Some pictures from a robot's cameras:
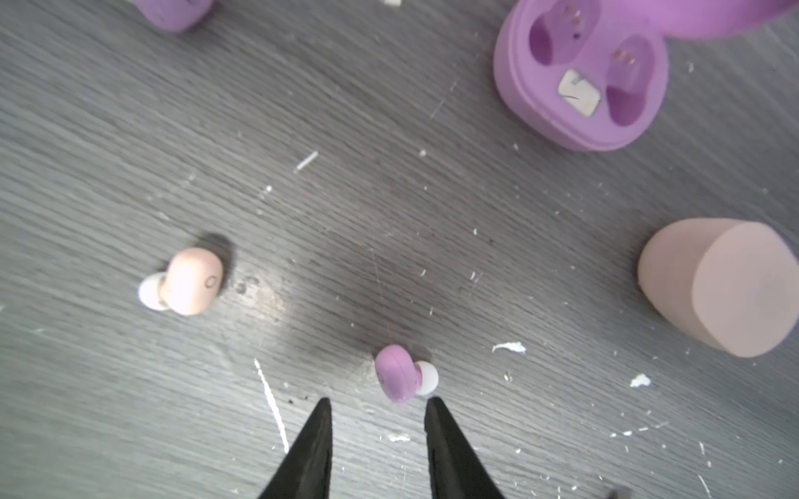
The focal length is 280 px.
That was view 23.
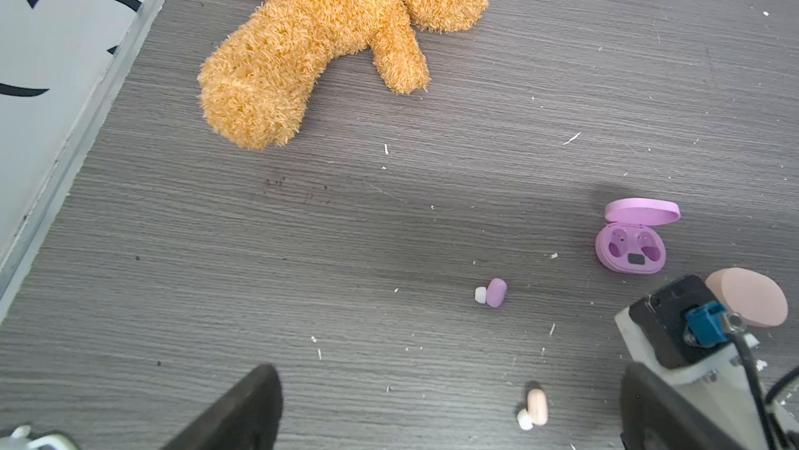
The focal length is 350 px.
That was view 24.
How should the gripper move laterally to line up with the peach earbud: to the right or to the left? Right.
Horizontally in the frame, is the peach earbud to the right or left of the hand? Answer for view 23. Left.
